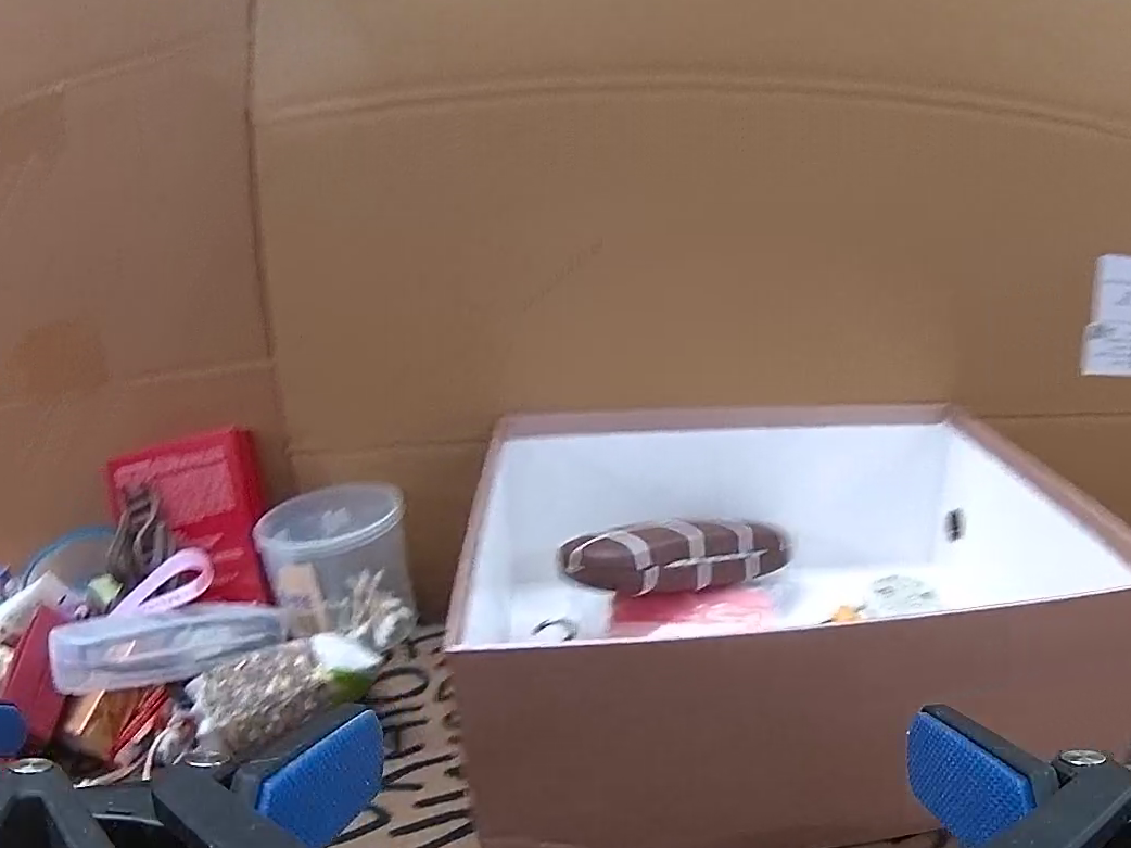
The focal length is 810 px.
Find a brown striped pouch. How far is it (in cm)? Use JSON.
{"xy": [677, 552], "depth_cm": 44.4}
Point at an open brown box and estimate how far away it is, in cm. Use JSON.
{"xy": [802, 736], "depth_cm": 29.2}
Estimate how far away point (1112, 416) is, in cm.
54.6
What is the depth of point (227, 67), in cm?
39.7
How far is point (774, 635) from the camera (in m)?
0.27
